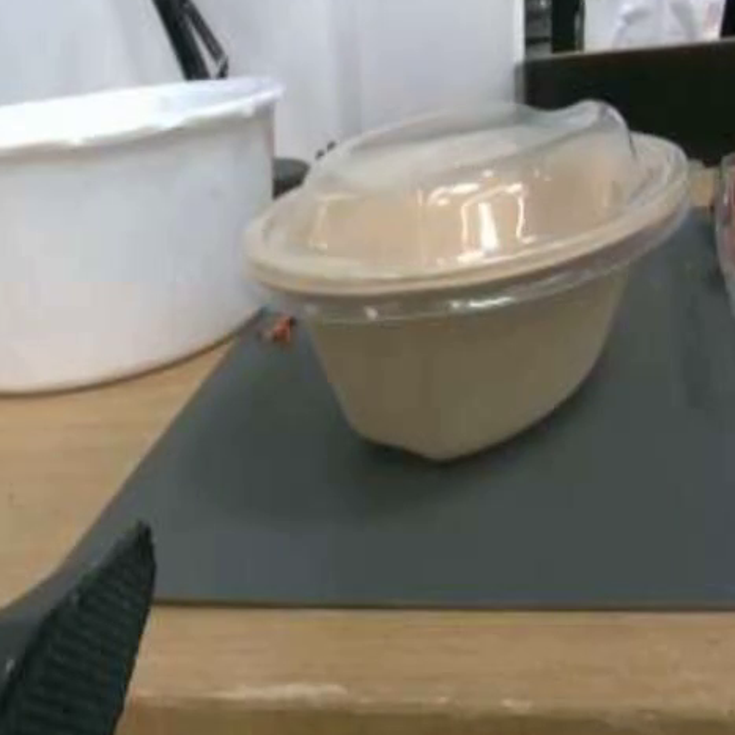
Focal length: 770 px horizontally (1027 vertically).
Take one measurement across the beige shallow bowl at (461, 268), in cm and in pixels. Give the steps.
Actual size: about 15.9 cm
Opposite edges: (321, 360), (659, 140)
Apparent size = sqrt((659 - 321)^2 + (360 - 140)^2) = 403 px
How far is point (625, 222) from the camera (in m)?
0.24
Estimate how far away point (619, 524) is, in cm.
23.3
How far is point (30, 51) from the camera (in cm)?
79.2
